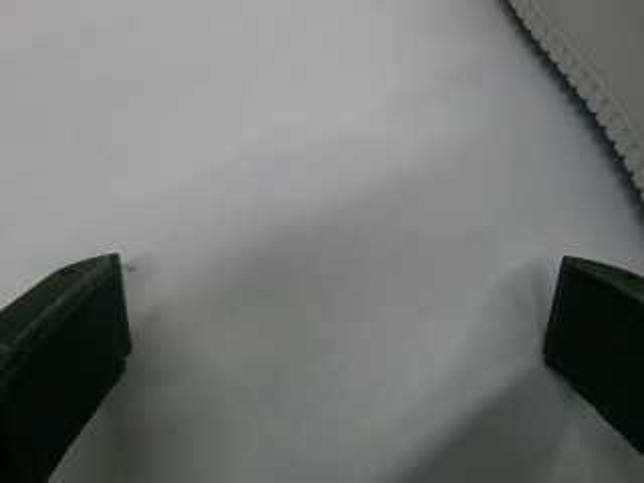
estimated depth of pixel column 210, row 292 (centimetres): 9.4
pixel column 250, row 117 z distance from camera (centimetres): 11.6
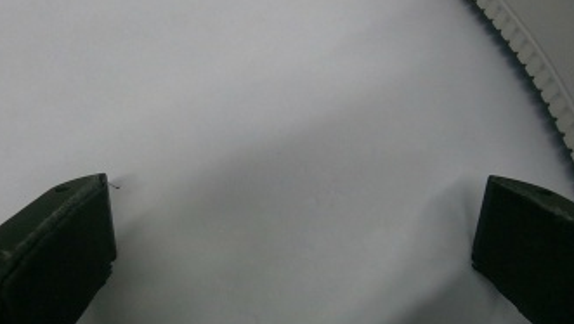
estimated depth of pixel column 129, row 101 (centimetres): 10.5
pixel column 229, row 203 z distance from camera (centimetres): 9.5
